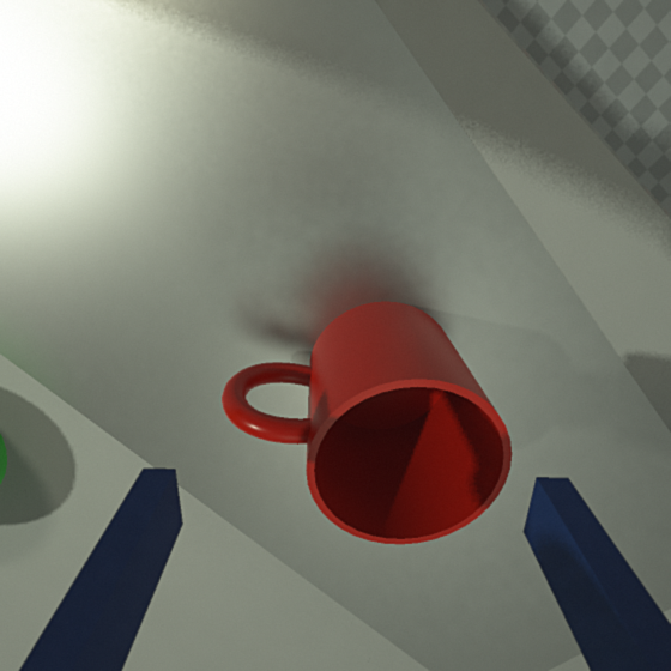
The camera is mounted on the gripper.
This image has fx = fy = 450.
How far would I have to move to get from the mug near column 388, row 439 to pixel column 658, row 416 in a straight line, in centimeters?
15.7 centimetres.
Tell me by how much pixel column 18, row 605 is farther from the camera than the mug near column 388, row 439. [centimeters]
6.0 centimetres.
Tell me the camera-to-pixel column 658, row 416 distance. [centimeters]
25.8 centimetres.
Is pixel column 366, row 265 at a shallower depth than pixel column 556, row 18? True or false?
True.
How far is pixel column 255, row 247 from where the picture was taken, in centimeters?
21.0 centimetres.
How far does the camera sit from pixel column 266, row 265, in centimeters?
21.4 centimetres.
